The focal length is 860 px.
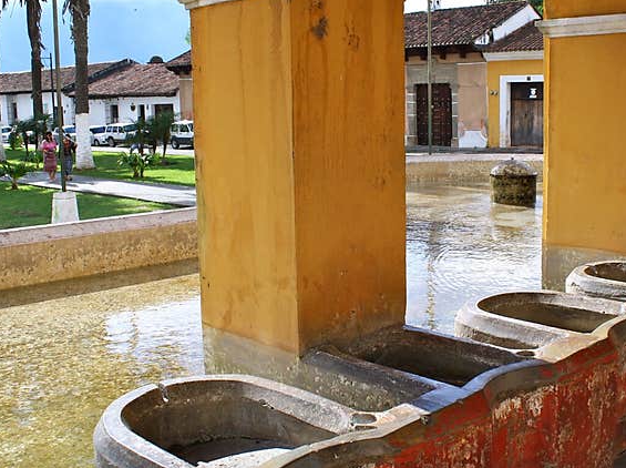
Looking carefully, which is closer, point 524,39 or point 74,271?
point 74,271

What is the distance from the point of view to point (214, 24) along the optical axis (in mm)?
4747

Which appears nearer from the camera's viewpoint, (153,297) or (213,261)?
(213,261)

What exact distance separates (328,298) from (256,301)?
41cm

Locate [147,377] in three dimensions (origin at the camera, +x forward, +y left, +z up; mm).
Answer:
(5907, 1120, -976)

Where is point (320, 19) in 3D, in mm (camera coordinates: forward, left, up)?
(4427, -41, 1085)

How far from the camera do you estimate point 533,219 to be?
12565 mm

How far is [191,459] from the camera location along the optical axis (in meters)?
3.81

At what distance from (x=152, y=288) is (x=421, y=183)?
1049cm

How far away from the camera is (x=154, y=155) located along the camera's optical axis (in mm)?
23021

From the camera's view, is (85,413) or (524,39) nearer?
(85,413)

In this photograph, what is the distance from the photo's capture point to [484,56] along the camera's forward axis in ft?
94.7

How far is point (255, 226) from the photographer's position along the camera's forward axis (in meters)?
4.68

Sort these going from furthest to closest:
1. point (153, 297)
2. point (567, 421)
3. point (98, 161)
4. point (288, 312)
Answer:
point (98, 161) > point (153, 297) > point (288, 312) > point (567, 421)

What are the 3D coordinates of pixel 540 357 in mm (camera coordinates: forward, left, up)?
(3401, -908, -494)

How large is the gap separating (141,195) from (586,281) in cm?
1068

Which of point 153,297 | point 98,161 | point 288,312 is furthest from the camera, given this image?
point 98,161

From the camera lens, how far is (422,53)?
98.7 ft

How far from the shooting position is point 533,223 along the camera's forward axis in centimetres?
1212

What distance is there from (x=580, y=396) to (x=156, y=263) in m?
7.13

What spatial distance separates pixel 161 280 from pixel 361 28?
517 cm

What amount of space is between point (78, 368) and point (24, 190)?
11.3m

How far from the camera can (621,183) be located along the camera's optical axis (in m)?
7.05
